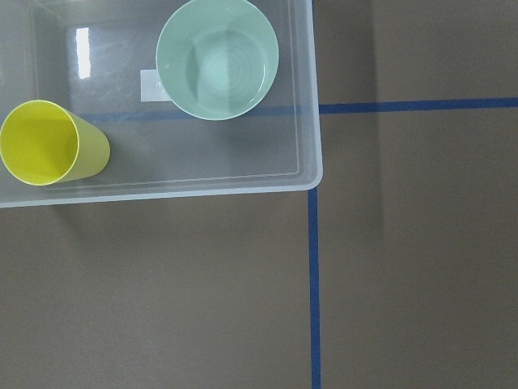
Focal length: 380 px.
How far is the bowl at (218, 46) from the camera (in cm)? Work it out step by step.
Real span ≈ 12.1 cm
Edges: (156, 59), (278, 59)
Span in pixels = 278 − 156 = 122 px
Depth = focal length × real span / span in pixels = 380 × 12.1 / 122 = 37.7 cm
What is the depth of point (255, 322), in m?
0.414
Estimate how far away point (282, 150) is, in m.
0.407
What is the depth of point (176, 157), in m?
0.415
